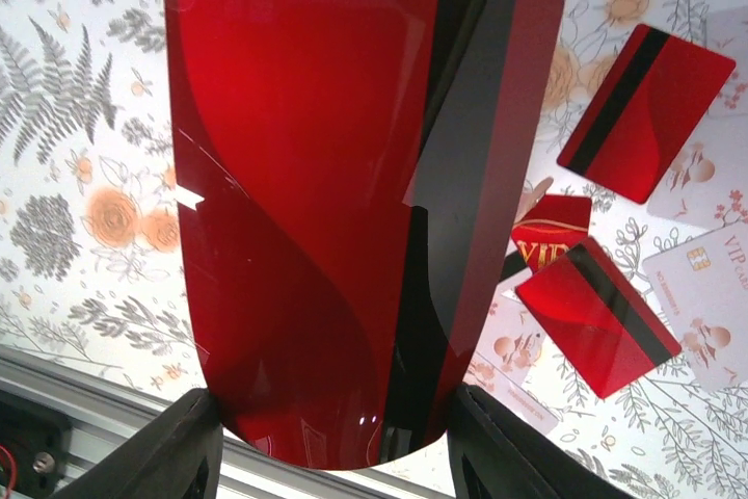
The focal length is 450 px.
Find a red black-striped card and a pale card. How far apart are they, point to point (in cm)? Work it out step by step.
Red black-striped card: pixel (667, 75), depth ≈ 24.1 cm
Pale card: pixel (710, 274), depth ≈ 24.7 cm
Difference in the image plane ≈ 11.3 cm
Depth difference = 24.7 − 24.1 = 0.6 cm
Straight-line distance = √(difference in the image plane² + depth difference²) = √(11.3² + 0.6²) = 11.3 cm
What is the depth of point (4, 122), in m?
0.32
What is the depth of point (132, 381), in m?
0.33
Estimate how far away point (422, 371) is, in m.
0.08
